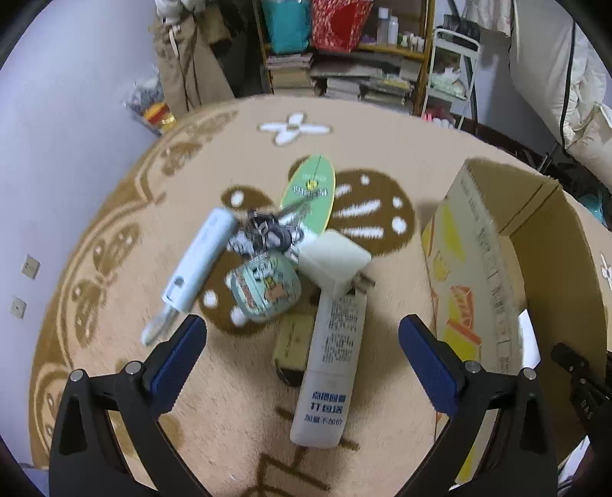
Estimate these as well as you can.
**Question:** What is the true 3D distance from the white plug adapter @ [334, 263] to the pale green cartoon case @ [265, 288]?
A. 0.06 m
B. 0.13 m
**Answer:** A

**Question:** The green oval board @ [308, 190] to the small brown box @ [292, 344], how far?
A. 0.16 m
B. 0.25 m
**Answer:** A

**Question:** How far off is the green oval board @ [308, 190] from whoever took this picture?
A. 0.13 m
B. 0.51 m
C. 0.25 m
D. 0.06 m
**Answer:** C

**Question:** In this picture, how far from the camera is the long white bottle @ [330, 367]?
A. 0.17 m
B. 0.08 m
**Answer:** A

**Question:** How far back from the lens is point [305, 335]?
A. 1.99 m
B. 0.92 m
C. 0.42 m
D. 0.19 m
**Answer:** D

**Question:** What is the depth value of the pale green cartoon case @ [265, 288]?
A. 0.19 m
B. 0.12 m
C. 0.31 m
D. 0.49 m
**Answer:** A

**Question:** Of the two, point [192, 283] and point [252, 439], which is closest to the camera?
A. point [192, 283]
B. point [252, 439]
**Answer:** B

